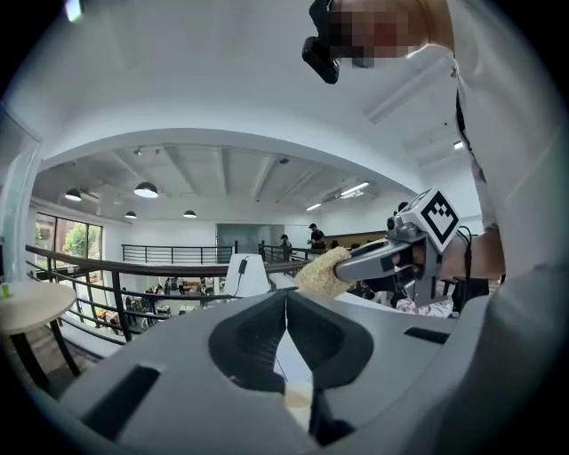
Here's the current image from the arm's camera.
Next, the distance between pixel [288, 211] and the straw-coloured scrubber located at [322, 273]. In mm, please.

6103 millimeters

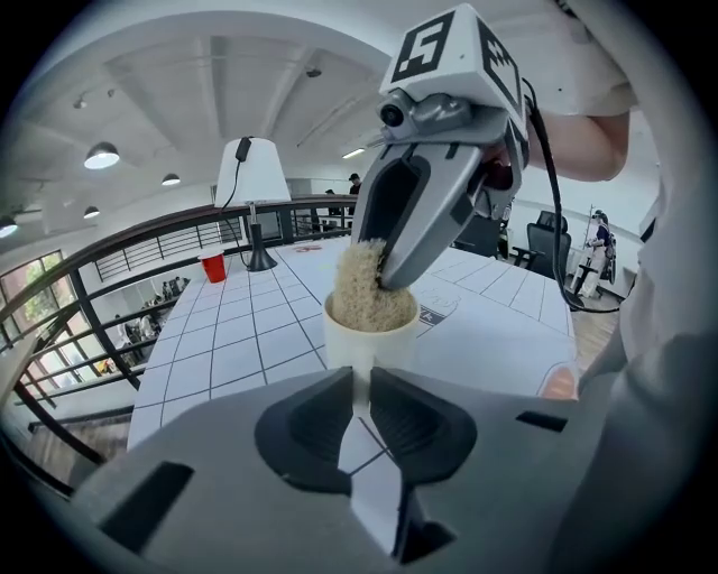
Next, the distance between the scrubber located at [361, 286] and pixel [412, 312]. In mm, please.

46 millimeters

